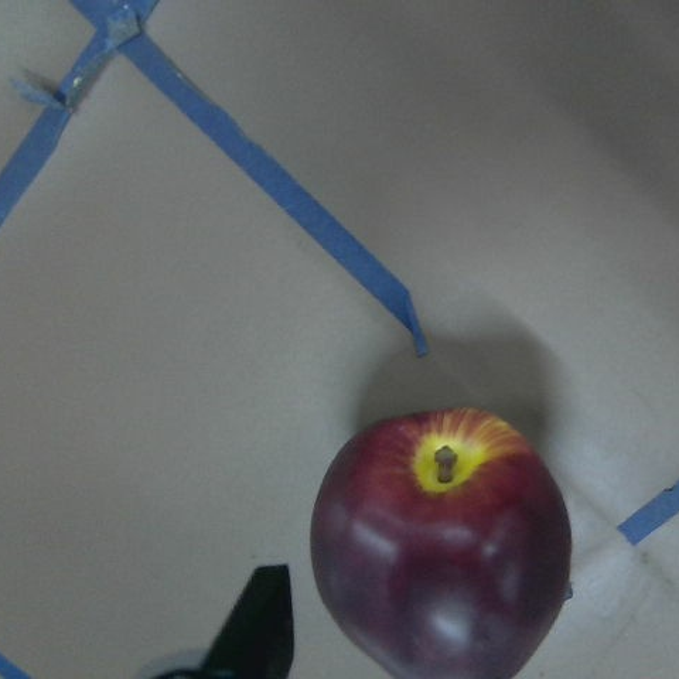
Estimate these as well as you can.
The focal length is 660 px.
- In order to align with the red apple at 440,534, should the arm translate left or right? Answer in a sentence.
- The red apple at 440,534 is positioned to the gripper's left.
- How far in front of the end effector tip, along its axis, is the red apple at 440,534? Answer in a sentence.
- Depth-wise, along the approach, the red apple at 440,534 lies in front of the fingers by 9 millimetres.
